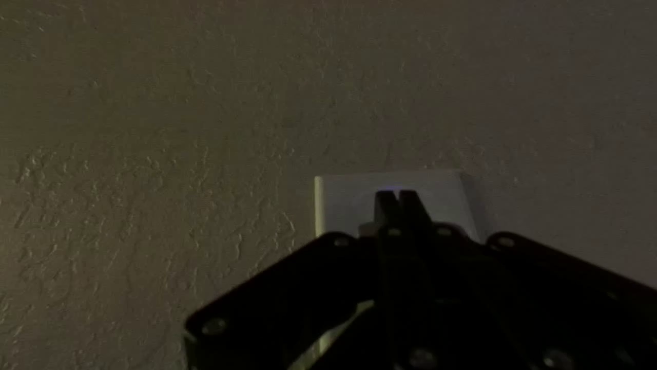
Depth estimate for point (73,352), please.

Somewhere near 0.161 metres.

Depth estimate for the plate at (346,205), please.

Somewhere near 0.197 metres.

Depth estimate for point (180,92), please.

Somewhere near 0.253 metres.

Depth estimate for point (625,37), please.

Somewhere near 0.279 metres.

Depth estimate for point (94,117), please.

Somewhere near 0.241 metres.

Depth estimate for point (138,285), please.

Somewhere near 0.177 metres.

